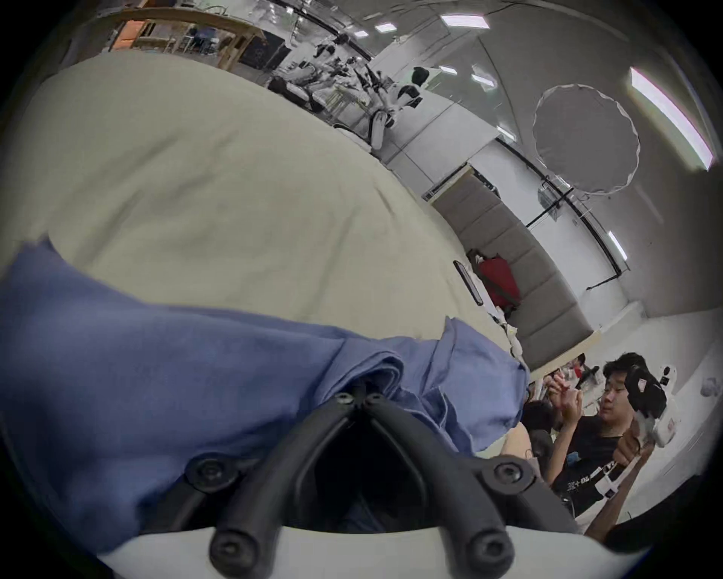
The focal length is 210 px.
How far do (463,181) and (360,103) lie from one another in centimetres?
288.1

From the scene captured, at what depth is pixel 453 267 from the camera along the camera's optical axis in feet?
1.985

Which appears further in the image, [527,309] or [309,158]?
[527,309]

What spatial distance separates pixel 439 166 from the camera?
2.487m

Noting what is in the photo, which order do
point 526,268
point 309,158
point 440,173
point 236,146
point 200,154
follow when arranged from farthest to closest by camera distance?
point 440,173
point 526,268
point 309,158
point 236,146
point 200,154

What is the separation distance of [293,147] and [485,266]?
2.877 ft

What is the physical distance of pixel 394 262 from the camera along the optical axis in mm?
300

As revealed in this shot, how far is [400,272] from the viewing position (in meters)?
0.294

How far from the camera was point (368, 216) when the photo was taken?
331 mm

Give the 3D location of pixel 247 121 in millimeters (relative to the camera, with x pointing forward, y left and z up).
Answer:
(240, 182, 271)

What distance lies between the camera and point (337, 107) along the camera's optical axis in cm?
302.6

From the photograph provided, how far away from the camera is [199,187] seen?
124mm

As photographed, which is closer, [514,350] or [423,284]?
[423,284]

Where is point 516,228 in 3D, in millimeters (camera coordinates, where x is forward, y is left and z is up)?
(850, -764, 304)

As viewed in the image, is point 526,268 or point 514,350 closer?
point 514,350

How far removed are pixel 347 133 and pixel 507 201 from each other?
6136 mm

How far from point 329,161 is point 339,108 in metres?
4.046

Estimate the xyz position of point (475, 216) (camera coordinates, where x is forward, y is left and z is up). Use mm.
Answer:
(1030, -622, 403)

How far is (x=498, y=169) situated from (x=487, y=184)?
365.0cm

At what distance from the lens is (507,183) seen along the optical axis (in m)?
5.432

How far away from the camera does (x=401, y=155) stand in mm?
2899

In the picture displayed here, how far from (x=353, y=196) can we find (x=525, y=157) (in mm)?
8338

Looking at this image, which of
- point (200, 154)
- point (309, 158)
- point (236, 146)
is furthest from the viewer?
point (309, 158)
